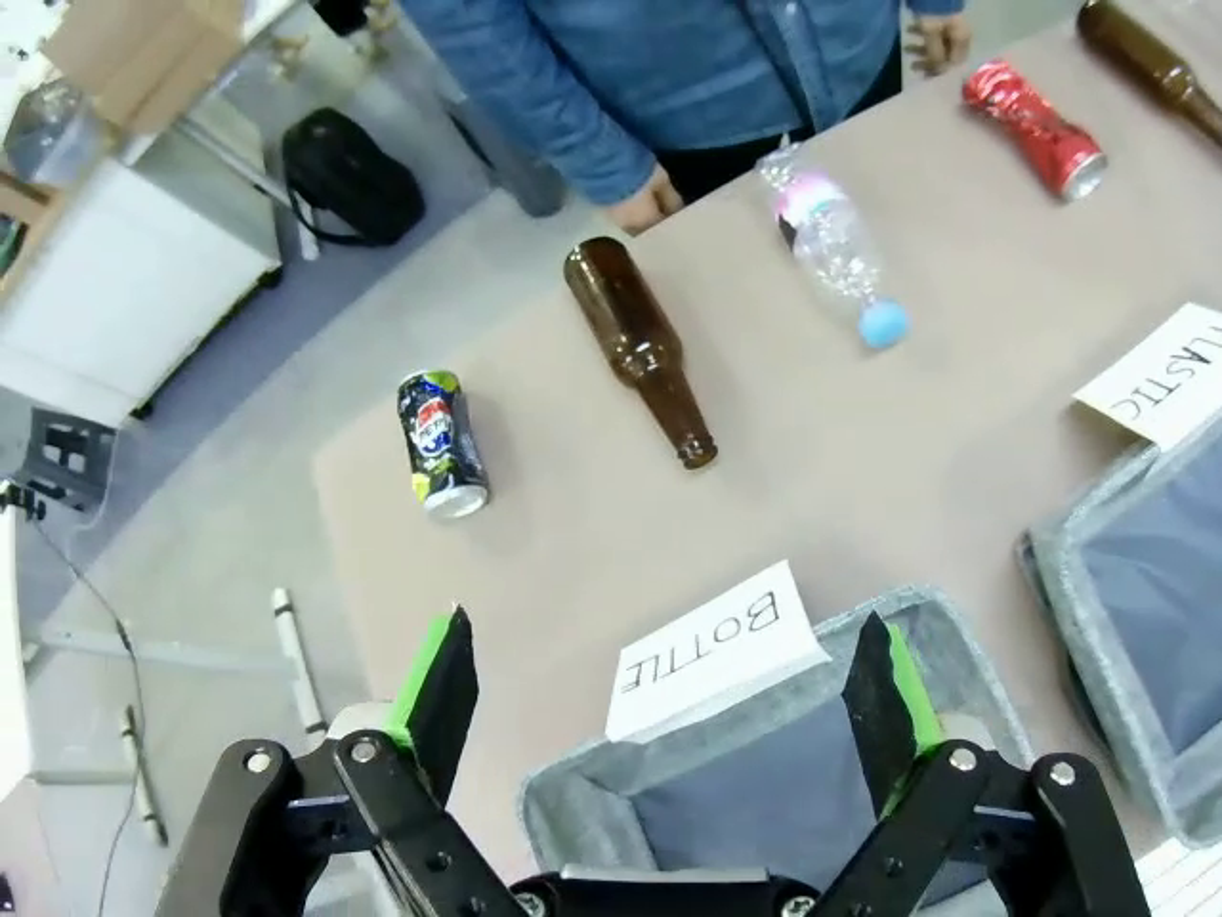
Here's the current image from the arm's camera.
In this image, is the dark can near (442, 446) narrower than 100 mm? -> Yes.
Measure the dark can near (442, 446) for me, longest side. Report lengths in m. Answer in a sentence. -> The longest measurement of the dark can near (442, 446) is around 0.121 m.
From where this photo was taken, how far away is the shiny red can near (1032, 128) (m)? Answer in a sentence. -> The shiny red can near (1032, 128) is at a depth of 0.411 m.
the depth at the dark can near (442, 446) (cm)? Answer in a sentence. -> Measured from the camera, the dark can near (442, 446) is 52.1 cm away.
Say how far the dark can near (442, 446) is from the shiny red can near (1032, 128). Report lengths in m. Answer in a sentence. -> From the dark can near (442, 446) to the shiny red can near (1032, 128) it is 0.518 m.
